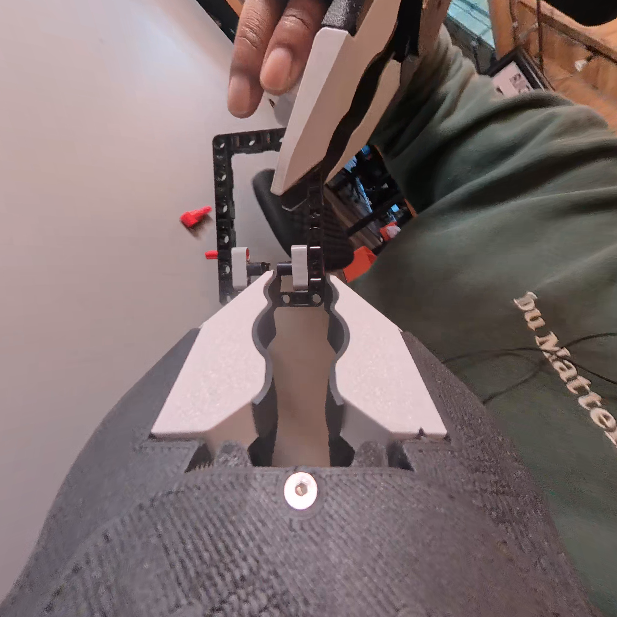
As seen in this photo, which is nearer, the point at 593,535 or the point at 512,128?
the point at 593,535

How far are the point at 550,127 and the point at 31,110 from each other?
1.377 ft

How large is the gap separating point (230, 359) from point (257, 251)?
0.17 metres

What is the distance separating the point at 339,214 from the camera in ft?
9.39

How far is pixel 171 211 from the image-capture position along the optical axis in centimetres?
18.2

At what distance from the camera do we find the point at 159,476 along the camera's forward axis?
56 millimetres

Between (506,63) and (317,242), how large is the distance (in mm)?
869

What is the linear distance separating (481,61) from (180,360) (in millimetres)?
6862

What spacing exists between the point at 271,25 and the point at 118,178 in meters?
0.12

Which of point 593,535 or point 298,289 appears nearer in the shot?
point 298,289

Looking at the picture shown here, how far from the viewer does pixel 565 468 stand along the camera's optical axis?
0.20 meters

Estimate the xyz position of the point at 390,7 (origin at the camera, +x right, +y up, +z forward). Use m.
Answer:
(0.034, 0.126, 0.113)

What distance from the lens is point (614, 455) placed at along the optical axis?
0.19 metres

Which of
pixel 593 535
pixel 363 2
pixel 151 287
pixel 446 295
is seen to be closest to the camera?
pixel 363 2

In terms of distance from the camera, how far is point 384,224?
3.95 meters

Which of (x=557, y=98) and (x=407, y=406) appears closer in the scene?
(x=407, y=406)

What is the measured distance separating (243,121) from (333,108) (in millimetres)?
290

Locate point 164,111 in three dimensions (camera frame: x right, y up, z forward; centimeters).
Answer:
(-12.1, 16.5, 22.4)

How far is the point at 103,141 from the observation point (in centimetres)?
16.2

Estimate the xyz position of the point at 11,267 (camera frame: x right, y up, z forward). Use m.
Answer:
(-0.115, 0.016, 0.103)

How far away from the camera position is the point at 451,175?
1.082 feet

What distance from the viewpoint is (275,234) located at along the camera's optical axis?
0.28 m

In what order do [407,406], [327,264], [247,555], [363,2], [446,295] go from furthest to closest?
[327,264], [446,295], [363,2], [407,406], [247,555]
